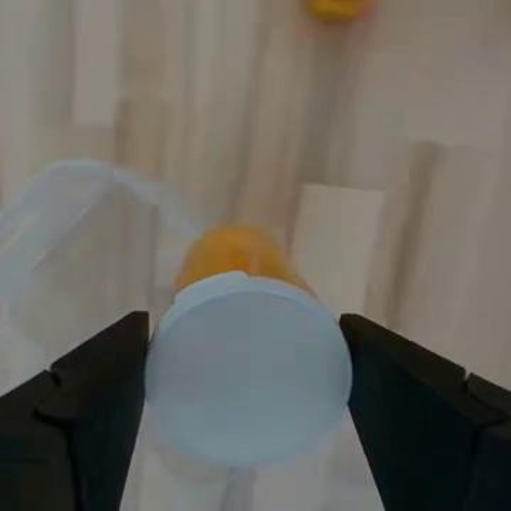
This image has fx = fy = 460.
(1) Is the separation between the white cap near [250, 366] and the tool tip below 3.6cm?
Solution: Yes
